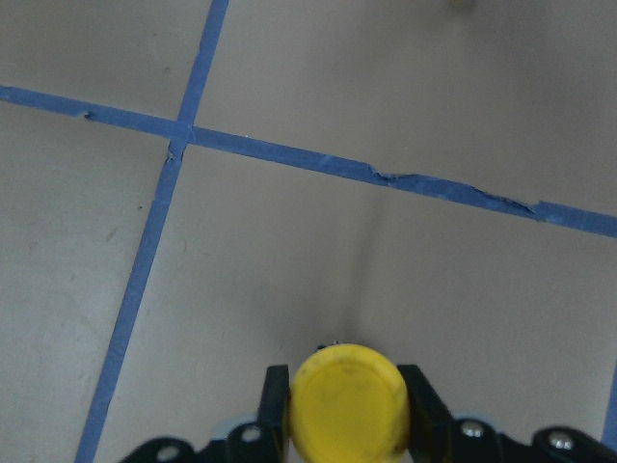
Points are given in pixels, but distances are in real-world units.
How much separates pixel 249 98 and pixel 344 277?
4.28 inches

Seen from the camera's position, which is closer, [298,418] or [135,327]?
[298,418]

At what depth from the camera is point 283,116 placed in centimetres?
23.9

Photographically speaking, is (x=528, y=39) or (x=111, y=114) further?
(x=111, y=114)

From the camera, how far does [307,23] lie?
243 millimetres

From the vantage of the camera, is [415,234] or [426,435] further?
[415,234]

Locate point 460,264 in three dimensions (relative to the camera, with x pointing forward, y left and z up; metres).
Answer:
(0.218, -0.073, -0.016)

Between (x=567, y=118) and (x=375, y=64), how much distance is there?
0.324 ft

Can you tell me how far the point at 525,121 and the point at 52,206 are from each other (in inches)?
10.09

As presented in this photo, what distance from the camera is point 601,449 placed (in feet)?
0.337

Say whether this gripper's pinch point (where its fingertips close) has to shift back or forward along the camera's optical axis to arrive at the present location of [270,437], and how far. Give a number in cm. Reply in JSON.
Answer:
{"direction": "back", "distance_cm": 4.8}

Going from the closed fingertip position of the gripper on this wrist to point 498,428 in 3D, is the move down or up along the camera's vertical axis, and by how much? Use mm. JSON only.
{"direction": "down", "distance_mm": 33}

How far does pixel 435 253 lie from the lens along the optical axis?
22.0 cm

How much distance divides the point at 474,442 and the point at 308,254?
133mm

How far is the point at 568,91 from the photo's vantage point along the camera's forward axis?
0.723 ft

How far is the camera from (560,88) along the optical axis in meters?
0.221

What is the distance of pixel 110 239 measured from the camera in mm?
243

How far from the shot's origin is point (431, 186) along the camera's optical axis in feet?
0.737

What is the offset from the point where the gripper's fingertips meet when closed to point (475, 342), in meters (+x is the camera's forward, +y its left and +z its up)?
(0.053, -0.067, 0.005)

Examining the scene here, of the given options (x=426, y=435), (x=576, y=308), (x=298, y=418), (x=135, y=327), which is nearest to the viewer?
(x=426, y=435)

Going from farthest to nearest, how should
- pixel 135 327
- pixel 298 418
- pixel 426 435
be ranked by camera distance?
pixel 135 327 → pixel 298 418 → pixel 426 435

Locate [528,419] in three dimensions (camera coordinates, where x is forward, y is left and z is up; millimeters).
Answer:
(206, -101, -86)

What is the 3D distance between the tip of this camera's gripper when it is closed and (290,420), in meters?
0.023

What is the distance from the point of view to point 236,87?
0.801ft

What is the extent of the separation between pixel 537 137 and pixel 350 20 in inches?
4.49

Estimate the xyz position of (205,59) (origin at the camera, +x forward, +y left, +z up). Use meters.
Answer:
(0.249, 0.058, 0.097)

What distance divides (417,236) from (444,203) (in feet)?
0.071
